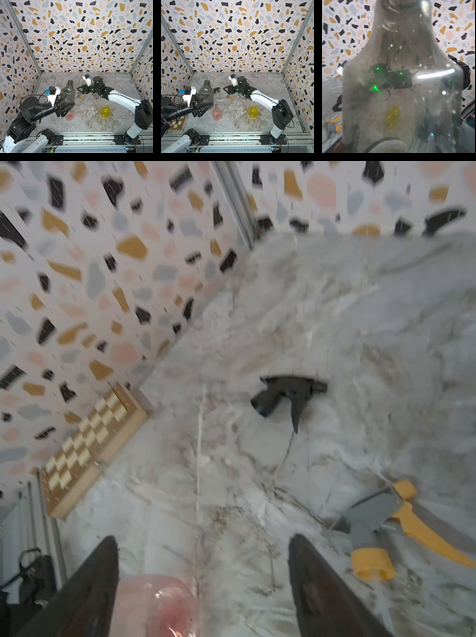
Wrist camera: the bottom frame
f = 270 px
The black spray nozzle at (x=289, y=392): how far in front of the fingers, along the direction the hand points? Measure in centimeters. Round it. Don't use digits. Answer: twenty-six centimetres
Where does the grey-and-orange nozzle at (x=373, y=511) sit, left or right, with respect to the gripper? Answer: right
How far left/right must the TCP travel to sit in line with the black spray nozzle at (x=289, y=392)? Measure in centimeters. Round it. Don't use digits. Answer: right eleven centimetres
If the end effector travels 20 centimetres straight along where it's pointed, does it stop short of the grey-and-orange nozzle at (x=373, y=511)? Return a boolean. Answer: false
